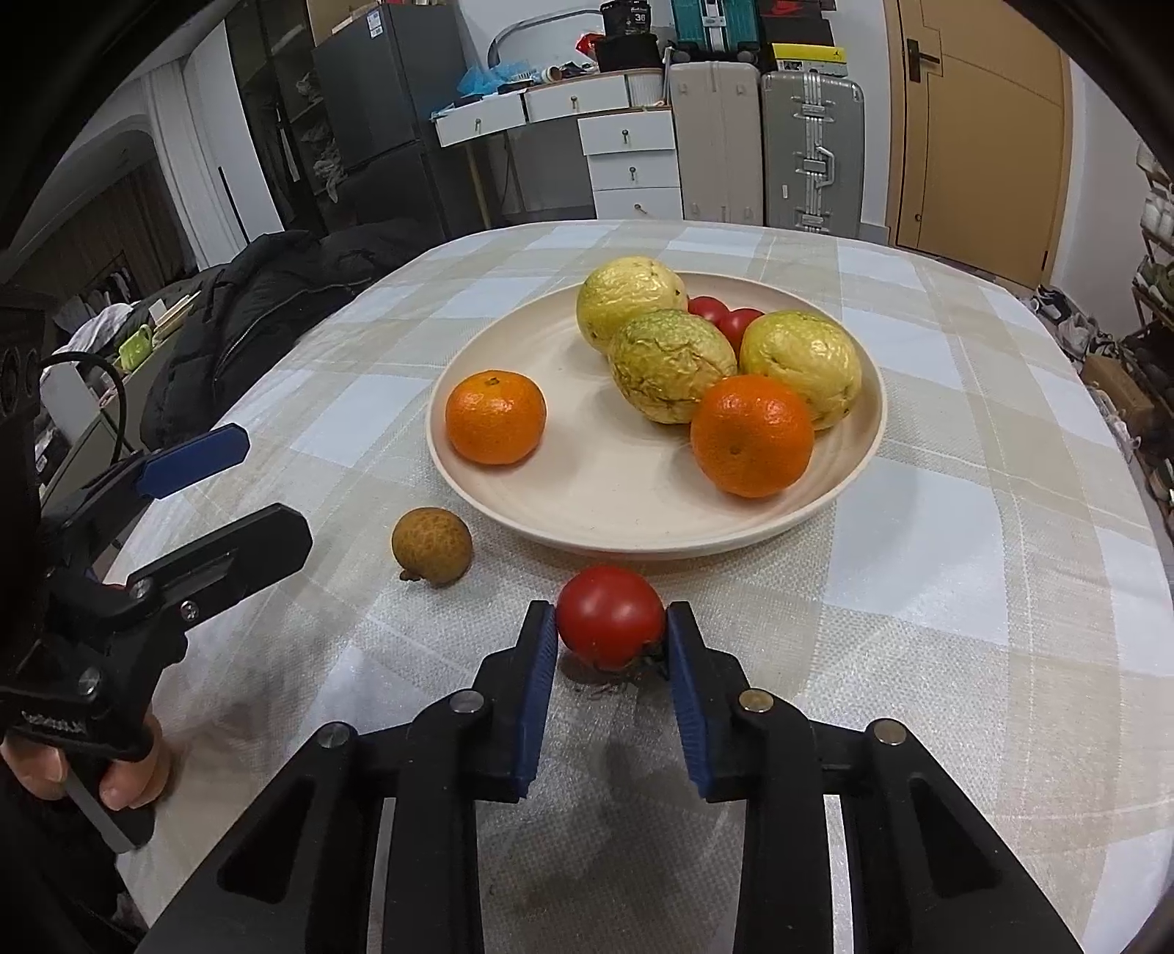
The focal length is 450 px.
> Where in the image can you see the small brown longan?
column 431, row 545
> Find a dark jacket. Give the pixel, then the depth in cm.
column 257, row 316, 53 centimeters
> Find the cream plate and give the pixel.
column 610, row 507
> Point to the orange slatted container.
not in this picture
